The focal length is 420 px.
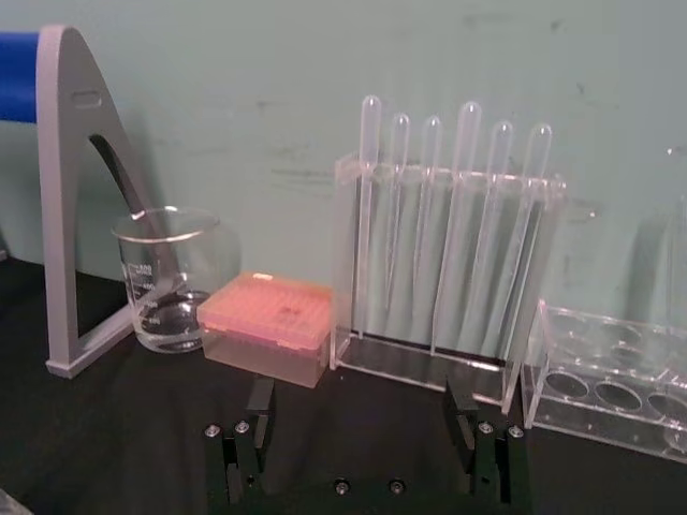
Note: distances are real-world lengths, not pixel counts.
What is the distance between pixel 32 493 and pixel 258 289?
0.217 metres

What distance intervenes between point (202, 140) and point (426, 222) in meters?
0.230

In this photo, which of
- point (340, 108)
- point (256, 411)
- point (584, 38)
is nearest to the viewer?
point (256, 411)

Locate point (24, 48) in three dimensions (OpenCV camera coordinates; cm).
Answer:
(-24.4, -16.1, 32.3)

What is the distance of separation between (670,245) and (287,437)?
0.324 meters

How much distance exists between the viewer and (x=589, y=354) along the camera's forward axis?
30.9cm

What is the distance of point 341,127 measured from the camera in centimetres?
36.3

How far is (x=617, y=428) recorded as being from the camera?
30.9cm

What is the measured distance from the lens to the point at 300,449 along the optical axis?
0.987ft

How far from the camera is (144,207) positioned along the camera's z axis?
41.5cm

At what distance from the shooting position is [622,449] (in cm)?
30.6

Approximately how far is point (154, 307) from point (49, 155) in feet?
0.478

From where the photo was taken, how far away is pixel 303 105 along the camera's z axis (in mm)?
366

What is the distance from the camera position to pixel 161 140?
426 mm

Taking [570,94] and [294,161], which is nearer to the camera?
[570,94]

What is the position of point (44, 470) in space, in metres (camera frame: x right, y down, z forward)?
(-0.197, 0.142, 0.279)

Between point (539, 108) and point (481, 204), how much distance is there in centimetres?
8.2

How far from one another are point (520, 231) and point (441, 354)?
0.455ft

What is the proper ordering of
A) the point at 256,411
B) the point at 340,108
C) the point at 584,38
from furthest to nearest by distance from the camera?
the point at 340,108 → the point at 584,38 → the point at 256,411

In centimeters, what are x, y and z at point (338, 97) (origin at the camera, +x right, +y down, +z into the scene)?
(-0.2, -13.5, 35.4)

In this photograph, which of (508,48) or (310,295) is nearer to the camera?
(508,48)

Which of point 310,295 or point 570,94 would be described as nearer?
point 570,94

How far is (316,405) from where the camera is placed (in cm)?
34.1
